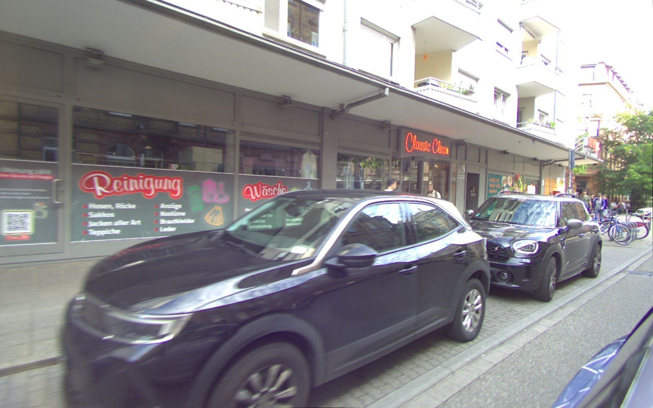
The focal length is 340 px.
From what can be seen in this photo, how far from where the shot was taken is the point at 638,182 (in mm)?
37188

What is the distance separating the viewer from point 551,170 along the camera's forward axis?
19815 mm

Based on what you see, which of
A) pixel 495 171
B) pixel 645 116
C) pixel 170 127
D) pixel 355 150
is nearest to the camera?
pixel 355 150

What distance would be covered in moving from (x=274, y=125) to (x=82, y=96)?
12.1 ft

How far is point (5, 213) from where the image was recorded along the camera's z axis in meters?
5.03

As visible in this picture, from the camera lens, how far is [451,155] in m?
12.9

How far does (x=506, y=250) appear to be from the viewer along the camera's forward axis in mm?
4930

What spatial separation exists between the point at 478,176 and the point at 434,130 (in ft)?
13.5

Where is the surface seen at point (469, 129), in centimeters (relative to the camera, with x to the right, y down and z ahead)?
(513, -236, 1176)

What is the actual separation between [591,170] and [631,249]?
40109mm

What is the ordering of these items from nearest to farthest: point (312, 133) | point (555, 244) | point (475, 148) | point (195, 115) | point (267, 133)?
point (555, 244) < point (195, 115) < point (267, 133) < point (312, 133) < point (475, 148)

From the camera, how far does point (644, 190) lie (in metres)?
37.6

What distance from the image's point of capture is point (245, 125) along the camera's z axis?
7.43m

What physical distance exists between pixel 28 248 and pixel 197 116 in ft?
11.3

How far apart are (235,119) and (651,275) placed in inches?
363

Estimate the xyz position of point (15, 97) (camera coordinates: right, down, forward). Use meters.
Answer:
(-4.59, -1.48, 5.04)

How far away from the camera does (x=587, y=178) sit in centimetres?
4304

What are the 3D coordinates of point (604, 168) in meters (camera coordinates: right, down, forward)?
(34.88, -3.74, 41.74)

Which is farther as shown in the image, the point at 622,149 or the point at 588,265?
the point at 622,149

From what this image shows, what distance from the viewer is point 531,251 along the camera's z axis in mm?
4847

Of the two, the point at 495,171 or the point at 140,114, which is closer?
the point at 140,114

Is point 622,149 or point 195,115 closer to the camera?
point 195,115

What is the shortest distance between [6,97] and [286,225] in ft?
16.0
